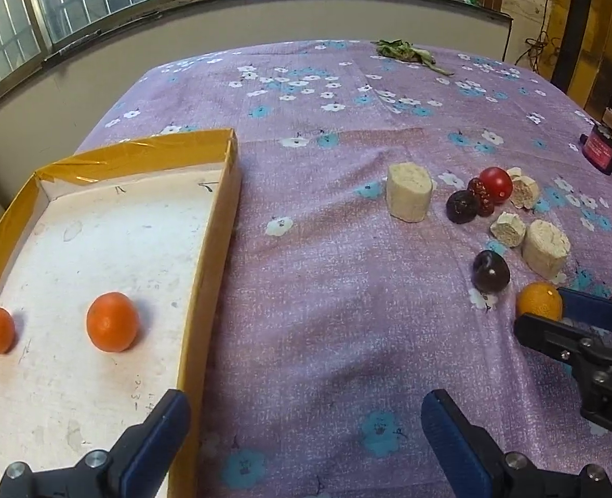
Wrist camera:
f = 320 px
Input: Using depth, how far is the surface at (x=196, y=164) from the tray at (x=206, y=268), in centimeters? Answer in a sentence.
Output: The Euclidean distance from the surface at (x=196, y=164) to the tray at (x=206, y=268) measures 14.1 cm.
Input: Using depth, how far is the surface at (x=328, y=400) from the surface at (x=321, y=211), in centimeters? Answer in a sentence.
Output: The Euclidean distance from the surface at (x=328, y=400) to the surface at (x=321, y=211) measures 12.6 cm.
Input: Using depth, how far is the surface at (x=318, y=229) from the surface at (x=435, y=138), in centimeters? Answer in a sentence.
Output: The Euclidean distance from the surface at (x=318, y=229) to the surface at (x=435, y=138) measures 15.9 cm.
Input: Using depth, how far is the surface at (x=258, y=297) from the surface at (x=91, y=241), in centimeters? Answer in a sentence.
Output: The Euclidean distance from the surface at (x=258, y=297) to the surface at (x=91, y=241) measures 15.9 cm.
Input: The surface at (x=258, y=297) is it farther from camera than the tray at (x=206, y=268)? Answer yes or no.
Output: yes
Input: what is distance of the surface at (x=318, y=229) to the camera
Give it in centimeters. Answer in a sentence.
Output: The estimated depth of the surface at (x=318, y=229) from the camera is 21.8 cm.
